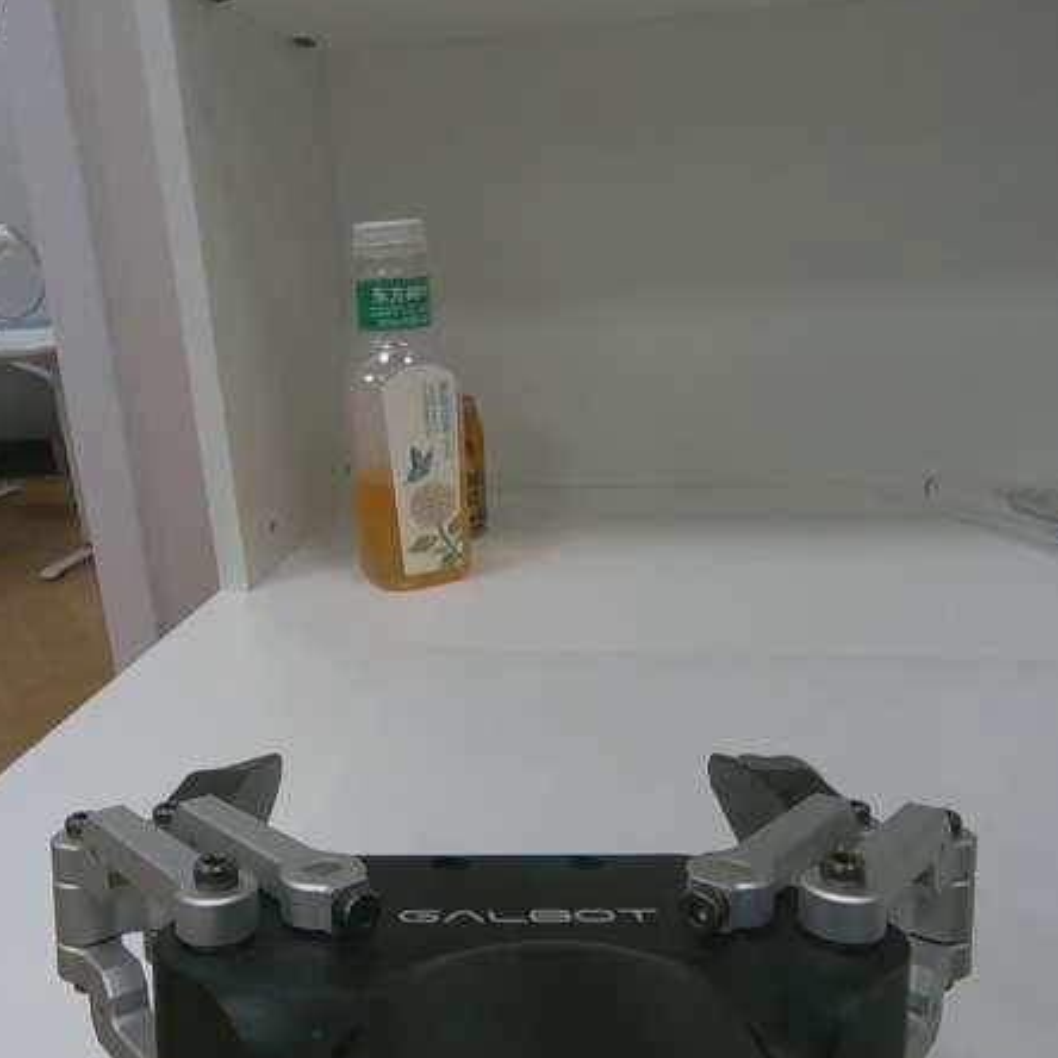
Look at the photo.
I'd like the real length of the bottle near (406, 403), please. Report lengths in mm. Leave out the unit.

200

